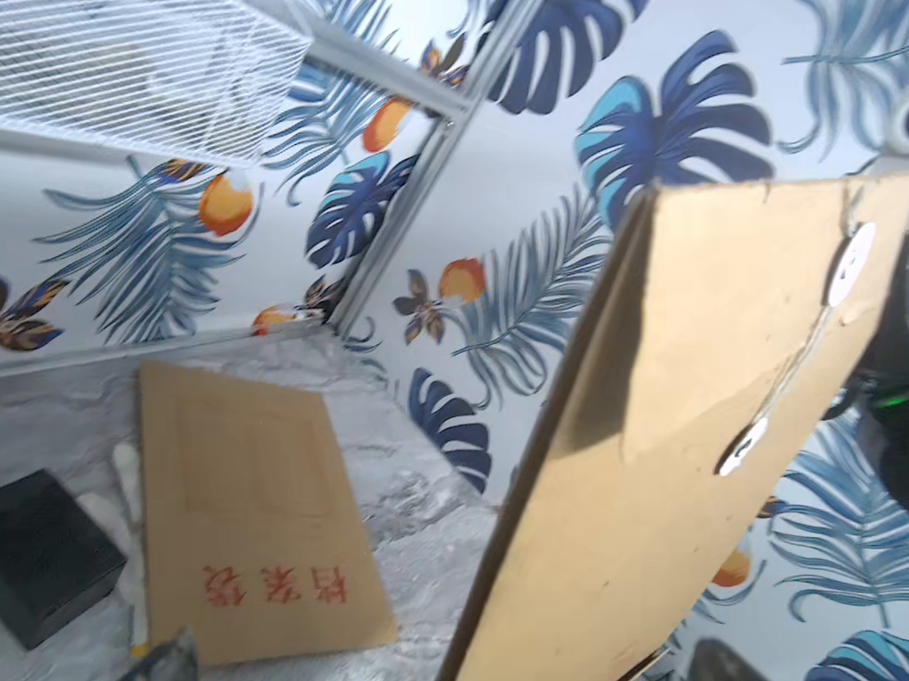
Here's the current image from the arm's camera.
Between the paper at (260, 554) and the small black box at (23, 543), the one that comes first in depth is the small black box.
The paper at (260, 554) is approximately 8.8 inches in width.
